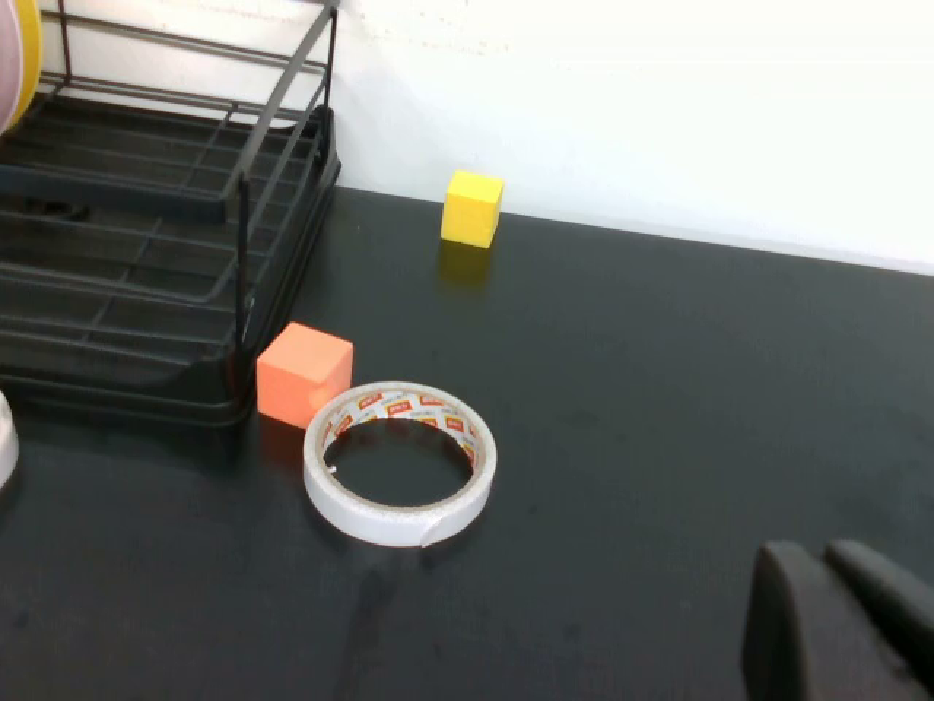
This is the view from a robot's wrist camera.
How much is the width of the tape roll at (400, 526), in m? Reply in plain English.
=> The tape roll at (400, 526) has a width of 0.092 m.
